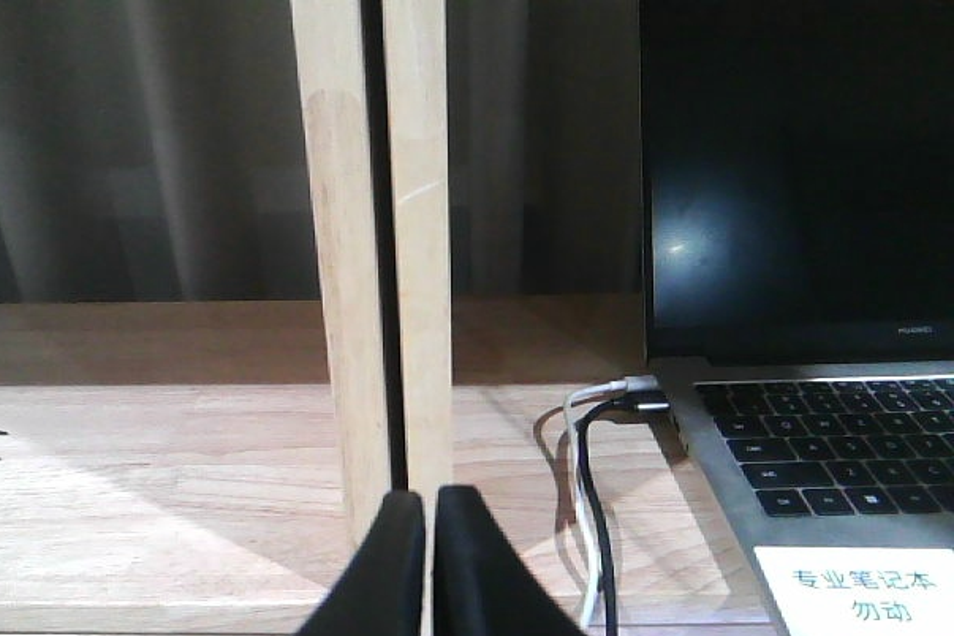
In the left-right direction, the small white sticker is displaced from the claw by 15.9 centimetres right.
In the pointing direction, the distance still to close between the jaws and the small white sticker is 14.4 centimetres.
